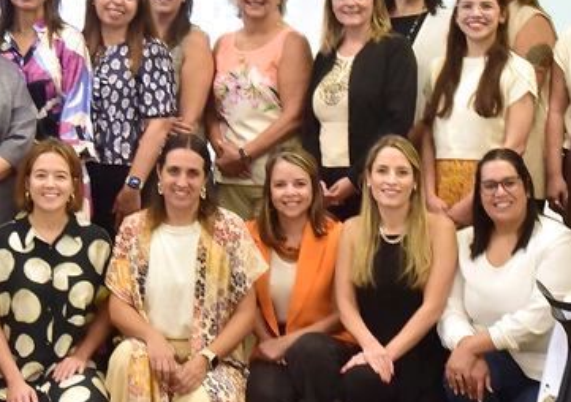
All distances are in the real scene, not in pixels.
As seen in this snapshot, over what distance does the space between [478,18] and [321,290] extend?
3.48 ft

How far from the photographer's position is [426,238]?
425 centimetres

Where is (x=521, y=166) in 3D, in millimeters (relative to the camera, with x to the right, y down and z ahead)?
(730, -106, 4079)

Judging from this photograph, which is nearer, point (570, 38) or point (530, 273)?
point (530, 273)

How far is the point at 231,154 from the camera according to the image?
459 cm

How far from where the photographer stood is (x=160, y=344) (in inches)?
158

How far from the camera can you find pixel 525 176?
4.10 m

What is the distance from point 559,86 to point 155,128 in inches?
57.5

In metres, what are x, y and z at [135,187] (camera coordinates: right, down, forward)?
(-0.52, -0.05, 4.41)

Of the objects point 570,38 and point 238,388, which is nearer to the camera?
point 238,388

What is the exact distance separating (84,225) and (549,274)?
1480 millimetres

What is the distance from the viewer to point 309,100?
4.61 metres

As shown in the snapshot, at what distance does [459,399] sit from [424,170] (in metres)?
0.86

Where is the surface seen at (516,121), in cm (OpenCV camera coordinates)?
(78, -27, 444)

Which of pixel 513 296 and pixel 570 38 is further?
pixel 570 38

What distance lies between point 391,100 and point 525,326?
3.07 ft

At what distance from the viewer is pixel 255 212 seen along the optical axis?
4.66 meters

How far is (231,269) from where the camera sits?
13.7 ft

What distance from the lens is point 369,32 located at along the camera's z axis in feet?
15.0

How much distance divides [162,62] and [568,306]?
6.67 feet

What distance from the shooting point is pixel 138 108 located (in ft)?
14.5
